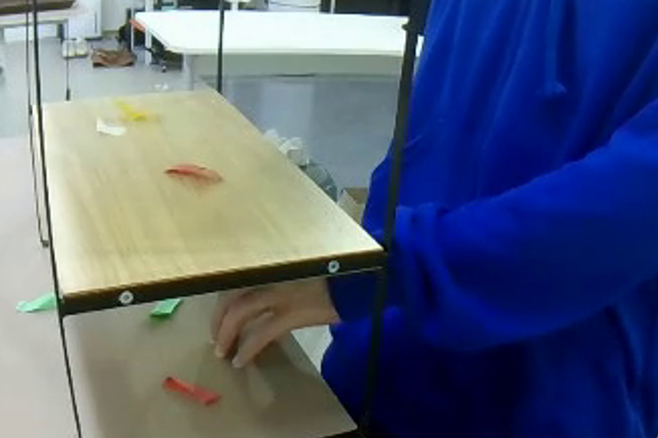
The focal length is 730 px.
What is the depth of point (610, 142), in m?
0.42
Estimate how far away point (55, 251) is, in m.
0.41
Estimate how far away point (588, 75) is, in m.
0.45
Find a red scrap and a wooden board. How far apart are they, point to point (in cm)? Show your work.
Red scrap: at (174, 384), depth ≈ 57.4 cm
Wooden board: at (142, 430), depth ≈ 52.1 cm
Gap in the image plane ≈ 3.2 cm
Depth gap = 57.4 − 52.1 = 5.3 cm
Total distance = √(gap in the image plane² + depth gap²) = √(3.2² + 5.3²) = 6.2 cm
